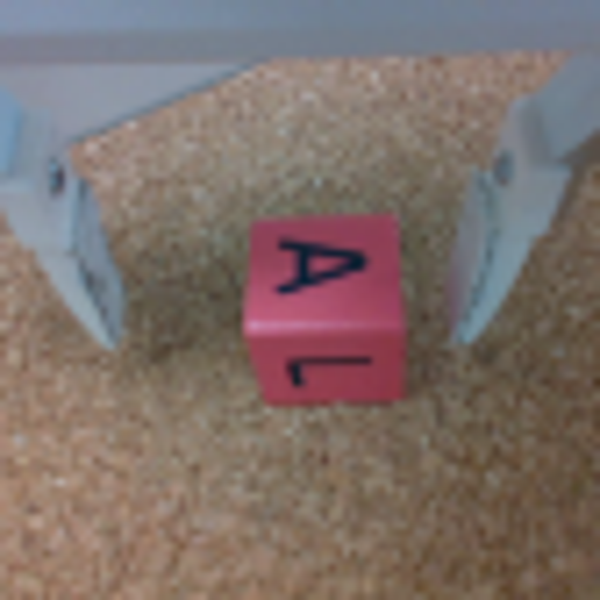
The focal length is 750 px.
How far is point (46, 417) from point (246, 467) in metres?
0.055

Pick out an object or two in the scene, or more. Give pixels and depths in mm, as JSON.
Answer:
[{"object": "small pinkish-red lettered cube", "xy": [332, 310], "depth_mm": 167}]

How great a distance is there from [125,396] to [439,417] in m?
0.082

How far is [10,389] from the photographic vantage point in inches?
7.98

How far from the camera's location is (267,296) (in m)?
0.170

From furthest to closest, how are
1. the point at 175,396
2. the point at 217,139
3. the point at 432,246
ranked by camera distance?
1. the point at 217,139
2. the point at 432,246
3. the point at 175,396

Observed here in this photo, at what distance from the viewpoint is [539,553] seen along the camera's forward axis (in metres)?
0.167

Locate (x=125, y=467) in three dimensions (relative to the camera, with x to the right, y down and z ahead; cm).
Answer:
(-4.5, 4.1, 18.7)

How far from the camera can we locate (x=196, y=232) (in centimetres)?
23.2

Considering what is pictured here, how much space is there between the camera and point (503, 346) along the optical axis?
0.656ft

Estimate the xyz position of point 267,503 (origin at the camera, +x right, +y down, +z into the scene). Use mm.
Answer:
(-9, 48, 178)

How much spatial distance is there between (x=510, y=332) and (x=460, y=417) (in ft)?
0.099

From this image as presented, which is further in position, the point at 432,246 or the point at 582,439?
the point at 432,246

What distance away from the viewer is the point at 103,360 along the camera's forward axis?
0.676 ft

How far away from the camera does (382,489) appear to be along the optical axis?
17.8 cm

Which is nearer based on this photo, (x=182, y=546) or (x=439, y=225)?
(x=182, y=546)

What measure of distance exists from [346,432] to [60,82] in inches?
6.47

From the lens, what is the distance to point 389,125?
256 mm
